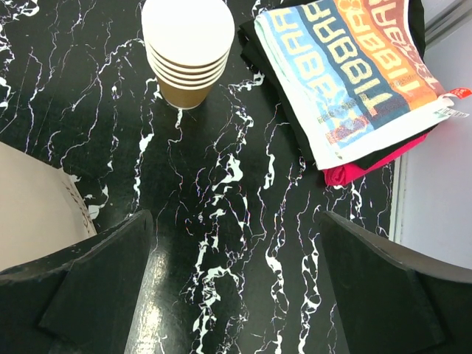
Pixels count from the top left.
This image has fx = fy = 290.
Input: if the hand moves 10 centimeters straight ahead, does it still fall short of the lid seen at column 190, row 32
[a] No
[b] Yes
Output: [b]
Input: In which direction and by how much should the end effector translate sideways to align with the lid seen at column 190, row 32?
[a] 4.3 centimeters right
[b] 4.3 centimeters left
Output: [b]
